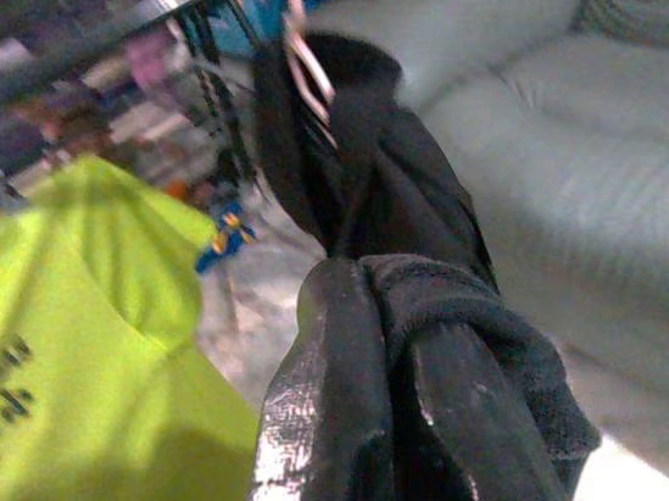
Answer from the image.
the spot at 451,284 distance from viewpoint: 78 millimetres
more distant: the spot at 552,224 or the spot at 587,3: the spot at 587,3
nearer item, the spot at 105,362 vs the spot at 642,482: the spot at 105,362
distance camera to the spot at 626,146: 659 millimetres
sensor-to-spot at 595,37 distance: 902 millimetres
